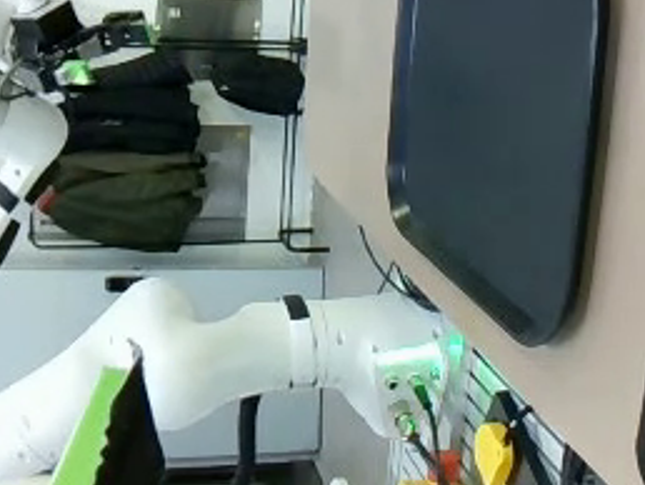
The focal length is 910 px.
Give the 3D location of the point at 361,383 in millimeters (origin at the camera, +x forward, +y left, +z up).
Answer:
(1079, -45, -170)

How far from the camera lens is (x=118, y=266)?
171.28 inches

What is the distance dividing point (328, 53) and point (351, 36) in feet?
0.334

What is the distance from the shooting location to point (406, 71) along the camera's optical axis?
78.4 cm

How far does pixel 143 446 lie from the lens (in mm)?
144

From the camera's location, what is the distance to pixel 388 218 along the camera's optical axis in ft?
2.853

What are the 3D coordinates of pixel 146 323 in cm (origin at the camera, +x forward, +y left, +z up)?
(100.1, 19.6, -9.2)

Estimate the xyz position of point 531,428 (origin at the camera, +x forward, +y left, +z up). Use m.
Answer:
(0.892, -0.208, -0.191)

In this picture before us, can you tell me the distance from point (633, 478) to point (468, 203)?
273 millimetres

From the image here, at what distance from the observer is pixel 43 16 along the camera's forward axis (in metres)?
0.965

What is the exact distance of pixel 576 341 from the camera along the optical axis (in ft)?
1.716

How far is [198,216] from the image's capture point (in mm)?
4588

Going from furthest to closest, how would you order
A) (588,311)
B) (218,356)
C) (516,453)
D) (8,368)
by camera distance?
(8,368) > (218,356) > (516,453) > (588,311)

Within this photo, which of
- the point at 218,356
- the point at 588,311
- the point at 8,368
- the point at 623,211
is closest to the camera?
the point at 623,211

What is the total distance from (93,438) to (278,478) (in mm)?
5483

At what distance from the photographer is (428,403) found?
1.062 metres

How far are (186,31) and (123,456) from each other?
435.7cm

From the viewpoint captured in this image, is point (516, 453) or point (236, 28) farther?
point (236, 28)

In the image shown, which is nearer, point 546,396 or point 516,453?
point 546,396

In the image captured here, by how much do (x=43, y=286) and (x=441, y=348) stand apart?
3.521 meters

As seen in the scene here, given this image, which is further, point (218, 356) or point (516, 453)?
point (218, 356)

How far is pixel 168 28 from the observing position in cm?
429.0

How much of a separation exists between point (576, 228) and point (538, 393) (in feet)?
0.412
